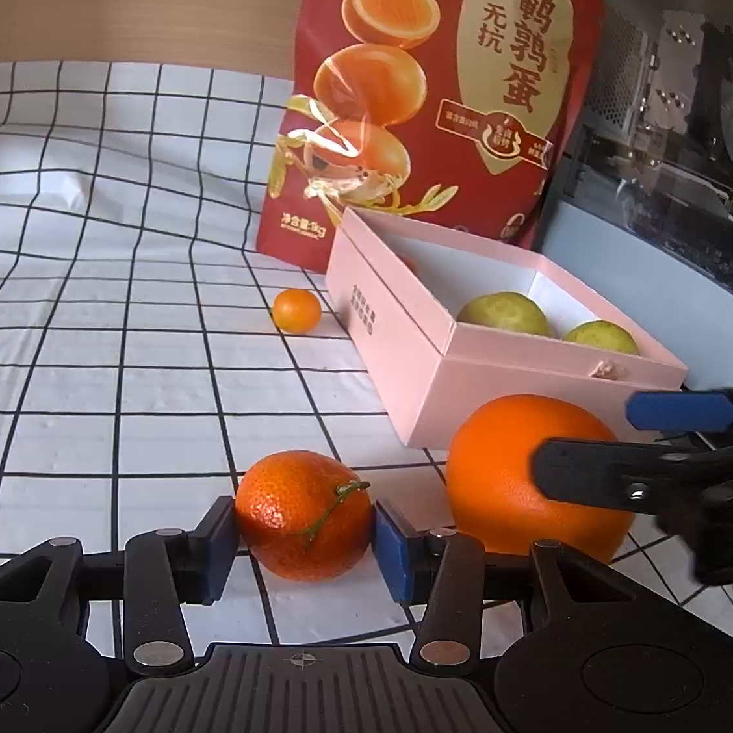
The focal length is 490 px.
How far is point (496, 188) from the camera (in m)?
0.36
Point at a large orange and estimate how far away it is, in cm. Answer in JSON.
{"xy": [508, 480], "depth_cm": 14.5}
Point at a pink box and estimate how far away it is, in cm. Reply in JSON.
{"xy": [398, 356], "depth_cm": 23.9}
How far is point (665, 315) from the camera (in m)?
0.30
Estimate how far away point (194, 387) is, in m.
0.23
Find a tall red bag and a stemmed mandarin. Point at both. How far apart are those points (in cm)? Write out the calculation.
Tall red bag: at (430, 96), depth ≈ 31.9 cm
Stemmed mandarin: at (303, 516), depth ≈ 12.7 cm
Gap in the image plane ≈ 28.5 cm
Depth gap = 31.9 - 12.7 = 19.2 cm
Total distance = sqrt(gap in the image plane^2 + depth gap^2) = sqrt(28.5^2 + 19.2^2) = 34.4 cm
